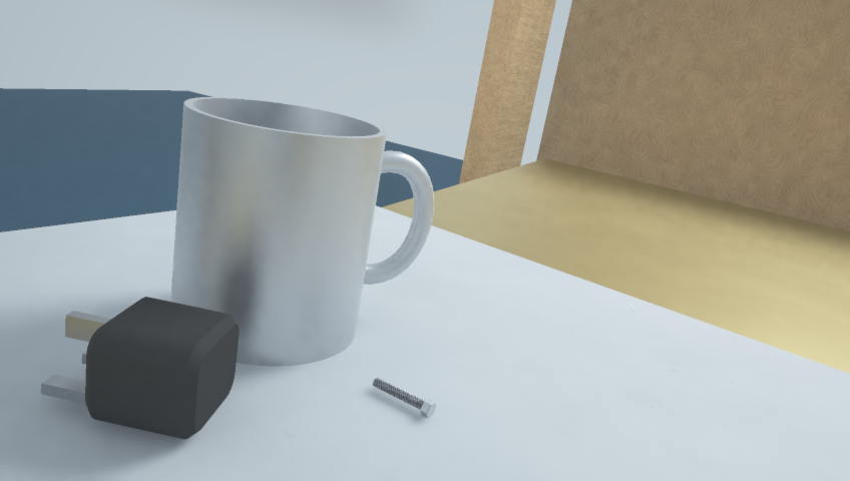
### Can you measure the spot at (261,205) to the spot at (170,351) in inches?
Roughly 3 inches.

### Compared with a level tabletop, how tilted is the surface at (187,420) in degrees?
Roughly 89 deg.

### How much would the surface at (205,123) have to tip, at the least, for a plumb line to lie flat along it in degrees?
Roughly 0 deg.

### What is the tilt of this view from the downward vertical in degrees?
Roughly 73 deg.

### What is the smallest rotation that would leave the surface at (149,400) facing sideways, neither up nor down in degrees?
Roughly 0 deg.

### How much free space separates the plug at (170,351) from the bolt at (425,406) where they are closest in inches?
Roughly 2 inches.

